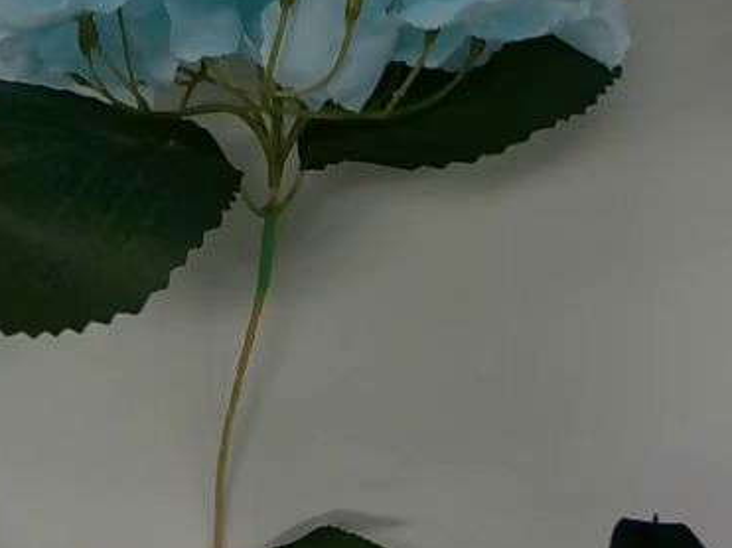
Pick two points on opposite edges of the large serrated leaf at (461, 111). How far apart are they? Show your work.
Physical size ~ 9.7 cm
Edge pixels: (303, 161), (604, 67)
Size in the image = sqrt((604 - 303)**2 + (161 - 67)**2) = 315 px
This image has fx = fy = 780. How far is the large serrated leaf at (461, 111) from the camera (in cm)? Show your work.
Distance = focal length * physical size / size in the image = 780 * 9.7 / 315 = 24.0 cm
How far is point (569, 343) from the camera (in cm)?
28.4
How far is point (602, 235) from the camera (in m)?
0.274
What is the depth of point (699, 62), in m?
0.260
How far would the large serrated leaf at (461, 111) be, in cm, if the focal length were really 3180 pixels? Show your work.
Distance = focal length * physical size / size in the image = 3180 * 9.7 / 315 = 97.9 cm
